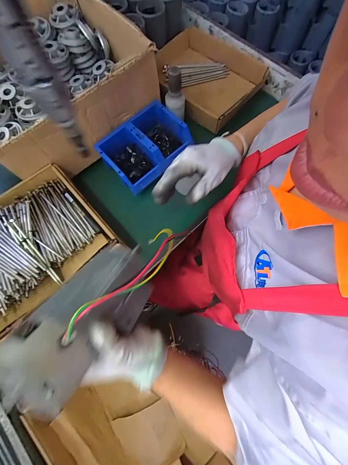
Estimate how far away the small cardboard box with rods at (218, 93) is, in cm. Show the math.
Endpoints: (172, 39), (241, 108)
Physical size ~ 29.3 cm
Apparent size = sqrt((241 - 172)**2 + (108 - 39)**2) = 98 px
Focal length ~ 210 px
Depth = focal length * physical size / apparent size = 210 * 29.3 / 98 = 62.8 cm
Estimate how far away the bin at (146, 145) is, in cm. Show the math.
Endpoints: (115, 171), (177, 116)
Physical size ~ 21.9 cm
Apparent size = sqrt((177 - 115)**2 + (171 - 116)**2) = 83 px
Depth = focal length * physical size / apparent size = 210 * 21.9 / 83 = 55.4 cm
